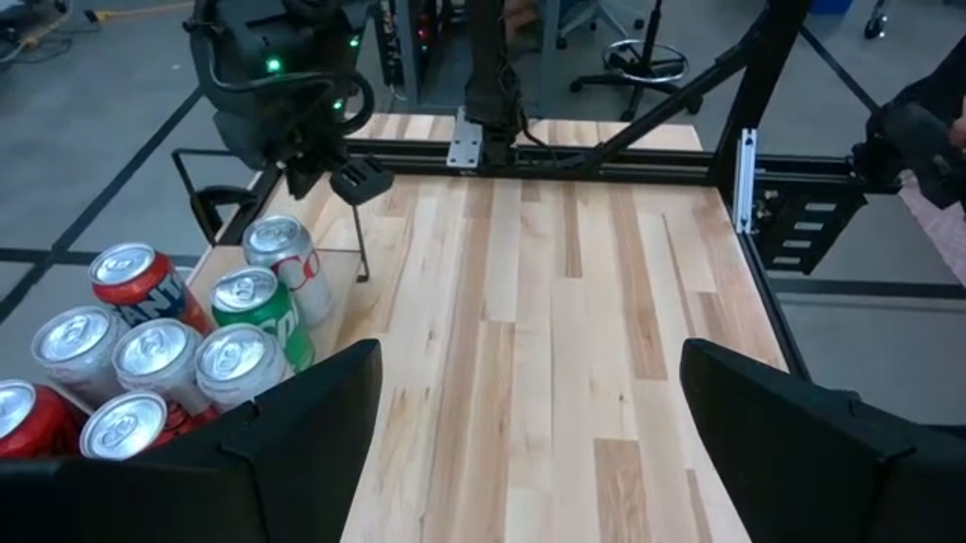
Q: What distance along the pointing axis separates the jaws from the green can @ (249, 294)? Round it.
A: about 0.29 metres
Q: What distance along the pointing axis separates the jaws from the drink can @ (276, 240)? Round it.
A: about 0.36 metres
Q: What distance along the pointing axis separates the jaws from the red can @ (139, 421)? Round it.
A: about 0.19 metres
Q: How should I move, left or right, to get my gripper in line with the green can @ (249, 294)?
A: left
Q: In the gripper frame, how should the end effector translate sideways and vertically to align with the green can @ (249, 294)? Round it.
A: left: 0.22 metres / down: 0.10 metres
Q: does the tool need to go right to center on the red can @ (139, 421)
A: nope
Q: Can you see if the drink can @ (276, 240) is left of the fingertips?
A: yep
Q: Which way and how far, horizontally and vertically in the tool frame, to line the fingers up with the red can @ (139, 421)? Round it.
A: left: 0.25 metres / down: 0.16 metres
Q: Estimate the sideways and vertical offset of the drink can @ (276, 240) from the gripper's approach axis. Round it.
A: left: 0.21 metres / down: 0.07 metres
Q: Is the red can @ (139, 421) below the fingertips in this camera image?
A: yep
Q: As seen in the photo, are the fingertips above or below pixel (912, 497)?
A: above
